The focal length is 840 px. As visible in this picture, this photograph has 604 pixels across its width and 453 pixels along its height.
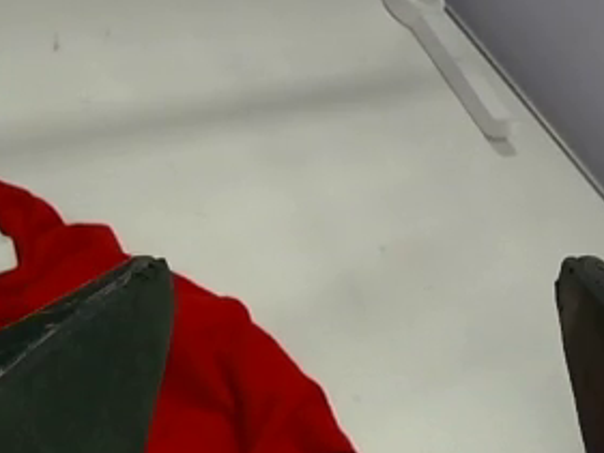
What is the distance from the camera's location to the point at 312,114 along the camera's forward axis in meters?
0.672

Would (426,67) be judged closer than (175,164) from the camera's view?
No

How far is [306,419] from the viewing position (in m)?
0.479

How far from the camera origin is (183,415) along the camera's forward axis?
0.453 m

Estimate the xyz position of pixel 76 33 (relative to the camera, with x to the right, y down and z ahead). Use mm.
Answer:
(-157, -136, 603)

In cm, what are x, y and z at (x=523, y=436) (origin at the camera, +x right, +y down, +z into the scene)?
(15.2, 14.4, 57.0)

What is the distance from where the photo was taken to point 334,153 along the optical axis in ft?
2.151

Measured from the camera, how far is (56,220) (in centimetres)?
48.9

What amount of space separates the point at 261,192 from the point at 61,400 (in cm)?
48.9

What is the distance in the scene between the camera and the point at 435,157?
71.5 cm

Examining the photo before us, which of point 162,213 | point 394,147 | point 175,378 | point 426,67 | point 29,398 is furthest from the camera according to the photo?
point 426,67

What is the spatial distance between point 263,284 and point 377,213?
5.15 inches

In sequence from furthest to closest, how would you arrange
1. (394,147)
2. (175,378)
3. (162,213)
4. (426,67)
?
(426,67) → (394,147) → (162,213) → (175,378)

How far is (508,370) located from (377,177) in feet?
0.588

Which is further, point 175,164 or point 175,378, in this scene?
point 175,164

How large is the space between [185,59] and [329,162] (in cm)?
13.3

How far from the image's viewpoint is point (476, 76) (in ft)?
2.632

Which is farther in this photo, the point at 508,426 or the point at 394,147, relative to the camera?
the point at 394,147

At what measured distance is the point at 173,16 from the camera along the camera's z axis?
66.5 centimetres

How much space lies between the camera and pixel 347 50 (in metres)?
0.751

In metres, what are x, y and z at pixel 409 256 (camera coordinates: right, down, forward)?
(0.081, 0.022, 0.625)

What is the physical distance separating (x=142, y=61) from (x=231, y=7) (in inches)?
4.83

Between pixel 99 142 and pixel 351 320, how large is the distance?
19.9 cm
